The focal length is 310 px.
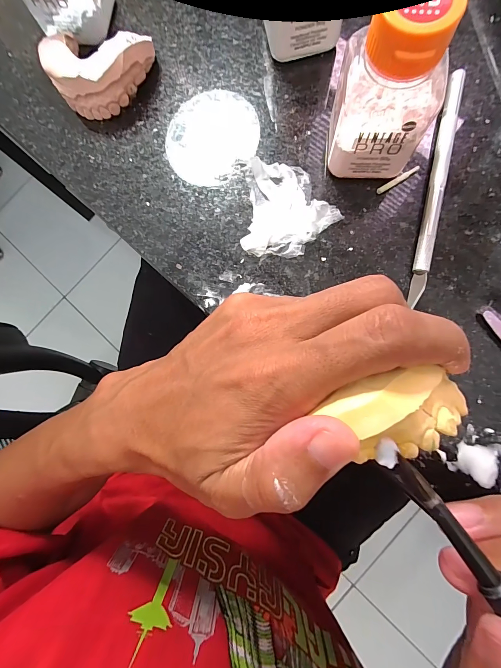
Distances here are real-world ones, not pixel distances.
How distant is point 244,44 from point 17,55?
148mm

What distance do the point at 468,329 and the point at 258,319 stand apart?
120 millimetres

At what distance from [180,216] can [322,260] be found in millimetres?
85

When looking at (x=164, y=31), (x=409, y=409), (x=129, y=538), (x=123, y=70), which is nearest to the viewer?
(x=409, y=409)

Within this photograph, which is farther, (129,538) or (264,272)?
(129,538)

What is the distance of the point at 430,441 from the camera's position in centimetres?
9.5

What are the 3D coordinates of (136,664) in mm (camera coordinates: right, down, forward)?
(-58, 170, 158)

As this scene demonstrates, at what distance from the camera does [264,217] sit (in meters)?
0.17

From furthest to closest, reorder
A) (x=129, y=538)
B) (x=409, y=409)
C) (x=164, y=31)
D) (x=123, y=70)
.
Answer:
(x=129, y=538), (x=164, y=31), (x=123, y=70), (x=409, y=409)

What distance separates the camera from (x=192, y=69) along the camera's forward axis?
0.19 metres

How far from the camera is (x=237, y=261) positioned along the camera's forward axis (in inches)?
6.82

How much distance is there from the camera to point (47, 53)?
17.4cm

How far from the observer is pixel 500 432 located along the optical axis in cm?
15.2

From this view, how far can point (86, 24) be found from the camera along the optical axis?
0.597 ft

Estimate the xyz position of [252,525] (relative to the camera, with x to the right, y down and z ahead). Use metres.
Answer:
(0.002, 0.220, 0.353)

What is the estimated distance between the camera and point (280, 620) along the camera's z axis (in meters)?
0.23

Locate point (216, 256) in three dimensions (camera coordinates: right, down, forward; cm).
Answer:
(-1.9, -4.4, 17.4)

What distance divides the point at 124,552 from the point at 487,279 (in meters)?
0.30

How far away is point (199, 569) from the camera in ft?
0.78

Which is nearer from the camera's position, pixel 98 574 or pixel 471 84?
pixel 471 84

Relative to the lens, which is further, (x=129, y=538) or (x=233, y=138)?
(x=129, y=538)

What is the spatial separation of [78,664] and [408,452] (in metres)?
0.19

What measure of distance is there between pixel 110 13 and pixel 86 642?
36.6 centimetres
